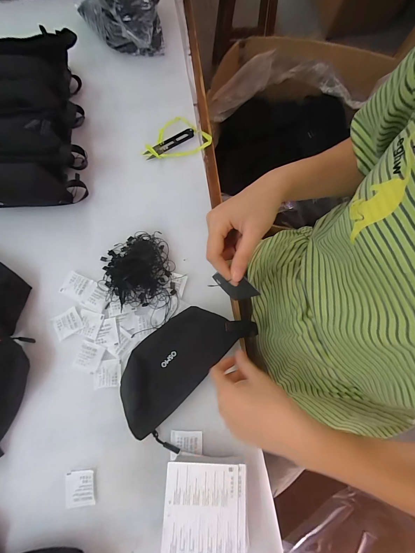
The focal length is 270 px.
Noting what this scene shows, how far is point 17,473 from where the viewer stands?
35.5cm

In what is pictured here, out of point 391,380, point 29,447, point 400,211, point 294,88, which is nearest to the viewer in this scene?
point 400,211

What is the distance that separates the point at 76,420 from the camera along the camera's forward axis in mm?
377

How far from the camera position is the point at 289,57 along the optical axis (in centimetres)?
84.7

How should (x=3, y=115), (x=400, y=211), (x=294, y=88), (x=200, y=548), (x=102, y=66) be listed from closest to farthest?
(x=400, y=211)
(x=200, y=548)
(x=3, y=115)
(x=102, y=66)
(x=294, y=88)

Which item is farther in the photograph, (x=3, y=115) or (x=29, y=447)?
(x=3, y=115)

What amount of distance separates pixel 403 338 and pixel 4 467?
19.73 inches

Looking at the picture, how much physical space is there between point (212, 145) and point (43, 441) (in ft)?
1.819

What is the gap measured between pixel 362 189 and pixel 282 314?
19.0 cm

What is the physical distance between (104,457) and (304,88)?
1.179 m

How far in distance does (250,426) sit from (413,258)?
21.8cm

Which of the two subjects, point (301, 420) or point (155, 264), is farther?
point (155, 264)

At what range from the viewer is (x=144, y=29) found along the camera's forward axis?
0.516m

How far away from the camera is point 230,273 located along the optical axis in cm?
30.0

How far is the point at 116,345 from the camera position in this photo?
400mm

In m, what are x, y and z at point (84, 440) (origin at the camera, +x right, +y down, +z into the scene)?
(-0.172, 0.228, 0.371)

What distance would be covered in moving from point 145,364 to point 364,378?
0.270 m

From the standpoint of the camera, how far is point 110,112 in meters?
0.522

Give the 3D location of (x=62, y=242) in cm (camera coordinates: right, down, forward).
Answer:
(-24.4, -5.7, 44.7)

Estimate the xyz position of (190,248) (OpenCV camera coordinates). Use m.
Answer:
(-0.028, -0.049, 0.452)

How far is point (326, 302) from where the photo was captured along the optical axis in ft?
1.023

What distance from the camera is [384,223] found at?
0.236m

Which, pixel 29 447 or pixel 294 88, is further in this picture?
pixel 294 88
